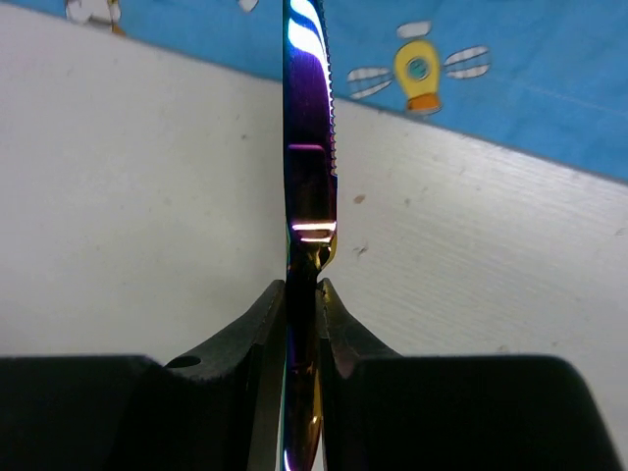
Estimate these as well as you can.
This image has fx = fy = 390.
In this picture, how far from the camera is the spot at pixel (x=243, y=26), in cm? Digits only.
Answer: 20.4
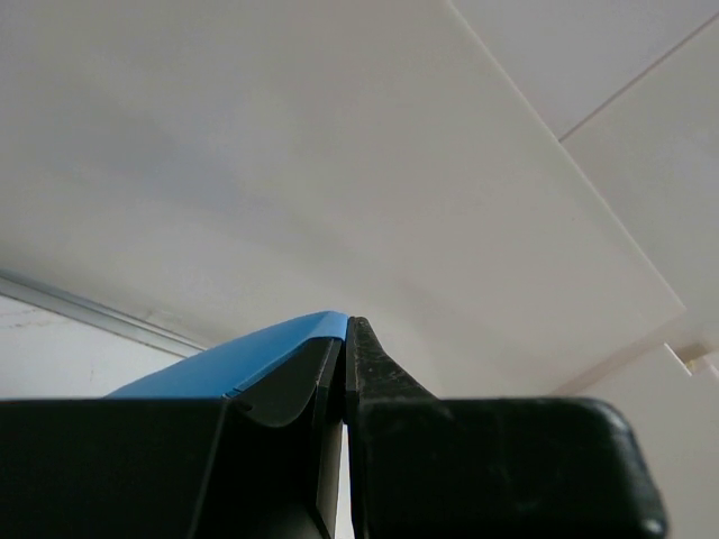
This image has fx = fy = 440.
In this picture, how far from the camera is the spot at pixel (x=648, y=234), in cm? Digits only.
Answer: 68.8
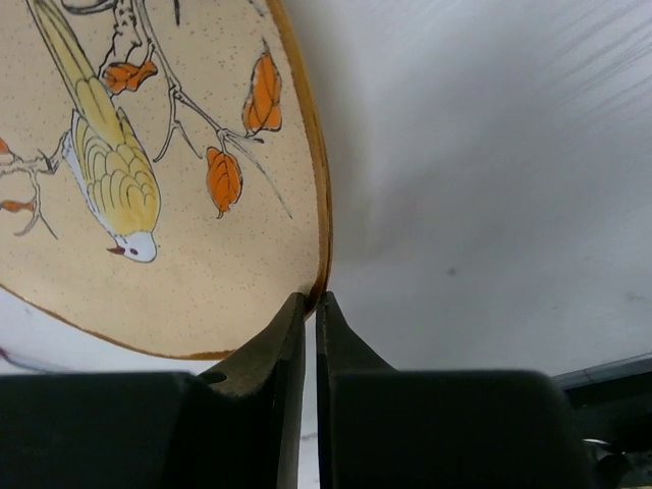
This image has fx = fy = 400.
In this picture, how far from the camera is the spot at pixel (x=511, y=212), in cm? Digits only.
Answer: 13.2
